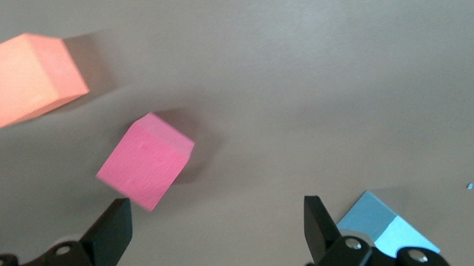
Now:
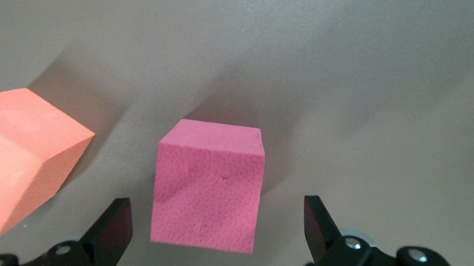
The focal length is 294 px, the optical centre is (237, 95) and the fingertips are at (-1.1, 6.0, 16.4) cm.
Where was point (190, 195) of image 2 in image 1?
[135, 160]
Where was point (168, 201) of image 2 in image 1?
[119, 158]
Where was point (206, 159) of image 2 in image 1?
[155, 145]
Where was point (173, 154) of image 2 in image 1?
[138, 132]
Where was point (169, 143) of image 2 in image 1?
[139, 125]
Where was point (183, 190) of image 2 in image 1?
[132, 155]
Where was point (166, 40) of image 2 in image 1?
[167, 60]
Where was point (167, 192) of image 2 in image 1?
[122, 152]
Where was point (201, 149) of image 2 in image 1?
[156, 138]
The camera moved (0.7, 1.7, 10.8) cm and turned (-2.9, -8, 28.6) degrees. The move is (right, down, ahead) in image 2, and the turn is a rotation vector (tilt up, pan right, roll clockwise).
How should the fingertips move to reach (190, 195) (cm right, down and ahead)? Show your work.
Same point in image 1: (135, 160)
Lens distortion: small
With the camera's turn undone = (135, 160) rotated by (2.9, 8, -28.6) degrees = (216, 173)
Shift in x = 216 - 190 = 26 px
Pixels from centre = 216 - 237 = -21 px
Depth = (focal length * move right - pixels from centre * move ahead) / shift = (294 * 0.7 - (-21) * 10.8) / 26 = (205.8 - (-226.8)) / 26 = 432.6 / 26 = 16.6 cm
Right of the camera = (x - centre x) * depth / focal length = (190 - 237) * 16.6 / 294 = -2.7 cm
Down from the camera = (y - centre y) * depth / focal length = (195 - 95) * 16.6 / 294 = 5.6 cm
From the fingertips = (right, down, depth) - fingertips = (-2.7, 5.6, 16.6) - (-1.1, 6.0, 16.4) = (-1.6, -0.4, 0.2) cm
Between the fingers? yes
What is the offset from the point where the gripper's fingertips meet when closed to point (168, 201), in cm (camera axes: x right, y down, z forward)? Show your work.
Same point in image 1: (119, 158)
Lens distortion: small
With the camera's turn undone = (119, 158) rotated by (2.9, 8, -28.6) degrees = (202, 178)
Shift in x = 202 - 168 = 34 px
Pixels from centre = 202 - 237 = -35 px
Depth = (focal length * move right - pixels from centre * move ahead) / shift = (294 * 0.7 - (-35) * 10.8) / 34 = (205.8 - (-378)) / 34 = 583.8 / 34 = 17.2 cm
Right of the camera = (x - centre x) * depth / focal length = (168 - 237) * 17.2 / 294 = -4.0 cm
Down from the camera = (y - centre y) * depth / focal length = (201 - 95) * 17.2 / 294 = 6.2 cm
From the fingertips = (right, down, depth) - fingertips = (-4.0, 6.2, 17.2) - (-1.1, 6.0, 16.4) = (-2.9, 0.2, 0.8) cm
Between the fingers? maybe
